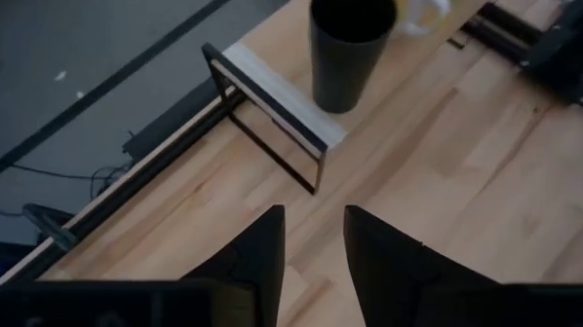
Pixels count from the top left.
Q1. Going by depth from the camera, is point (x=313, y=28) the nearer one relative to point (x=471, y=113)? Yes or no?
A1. yes

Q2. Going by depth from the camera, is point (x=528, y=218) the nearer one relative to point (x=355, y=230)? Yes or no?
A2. no

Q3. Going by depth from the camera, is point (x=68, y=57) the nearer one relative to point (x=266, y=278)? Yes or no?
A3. no

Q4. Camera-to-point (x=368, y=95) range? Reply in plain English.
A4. Judging by eye, point (x=368, y=95) is 38 cm from the camera.

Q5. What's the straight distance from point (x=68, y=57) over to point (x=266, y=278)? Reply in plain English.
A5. The 3D distance between point (x=68, y=57) and point (x=266, y=278) comes to 195 cm.

